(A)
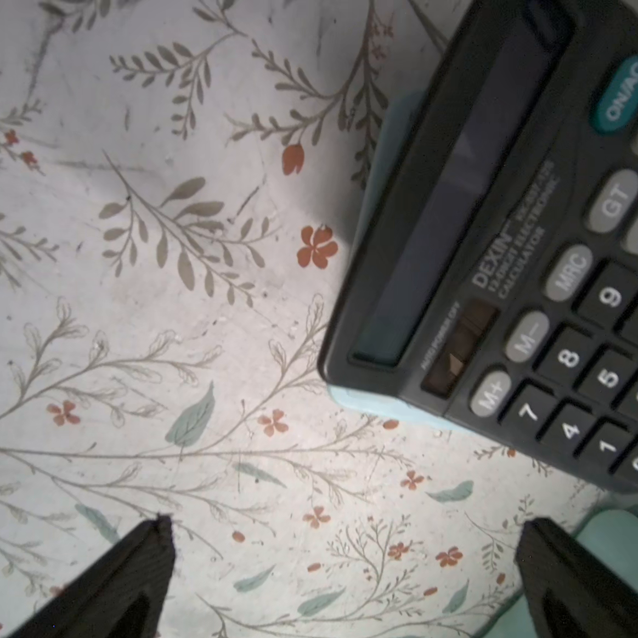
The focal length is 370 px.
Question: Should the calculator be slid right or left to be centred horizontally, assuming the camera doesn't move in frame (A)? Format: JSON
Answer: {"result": "left"}

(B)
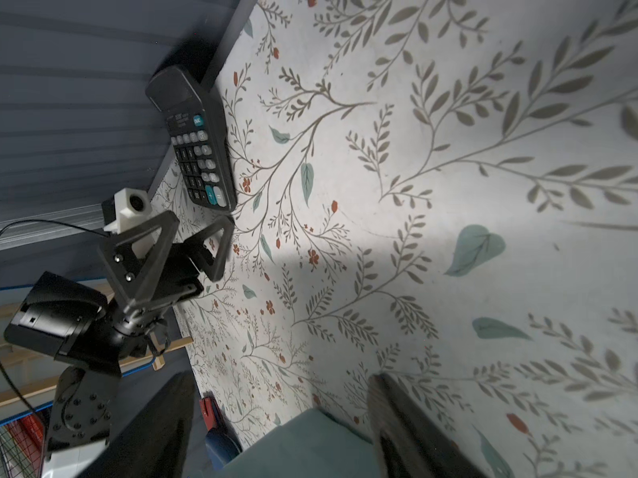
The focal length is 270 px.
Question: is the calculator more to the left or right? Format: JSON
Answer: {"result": "left"}

